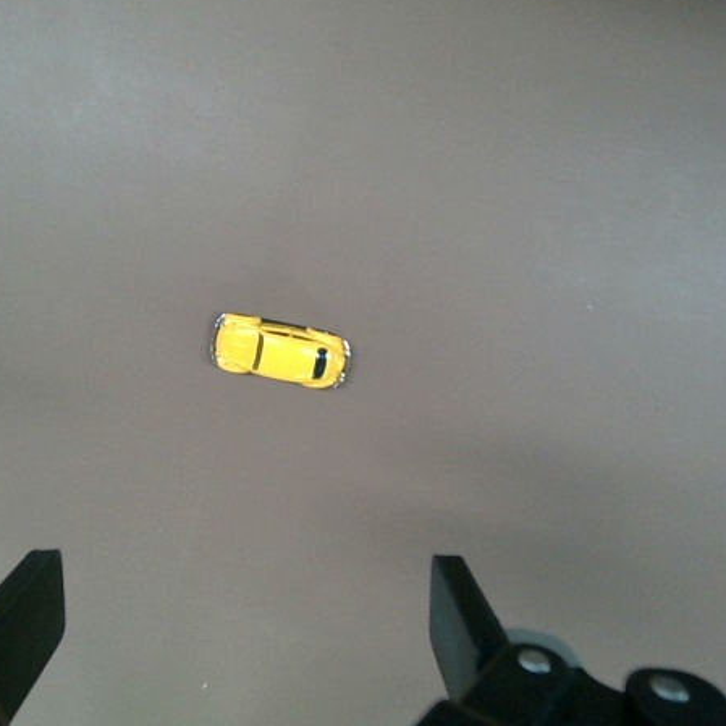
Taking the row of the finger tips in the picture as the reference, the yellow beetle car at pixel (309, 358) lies above it.
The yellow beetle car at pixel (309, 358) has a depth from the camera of 49.1 centimeters.
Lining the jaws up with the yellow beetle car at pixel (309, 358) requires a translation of 2.7 centimeters right and 0.8 centimeters up.
